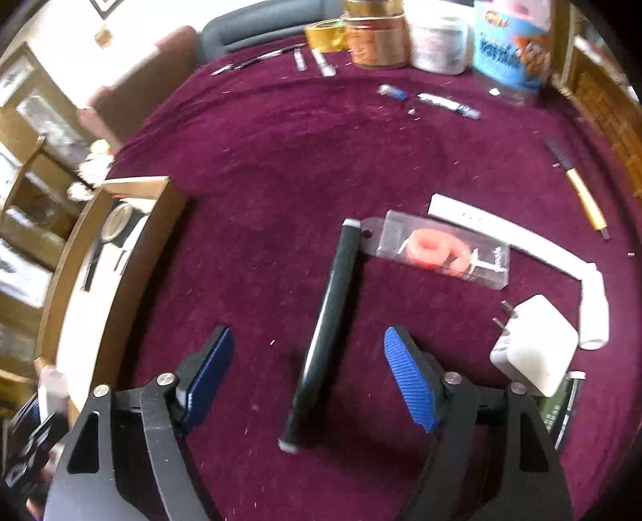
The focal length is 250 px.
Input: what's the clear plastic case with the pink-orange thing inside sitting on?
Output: the maroon cloth
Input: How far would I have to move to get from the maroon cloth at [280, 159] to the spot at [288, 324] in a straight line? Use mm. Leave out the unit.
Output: 135
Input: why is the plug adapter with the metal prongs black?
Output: it isn't, it's white
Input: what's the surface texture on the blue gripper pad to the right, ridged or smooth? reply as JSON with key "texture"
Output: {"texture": "ridged"}
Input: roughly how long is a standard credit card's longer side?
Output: A standard credit card is about 8.6 cm long.
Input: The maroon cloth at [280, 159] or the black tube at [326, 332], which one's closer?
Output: black tube
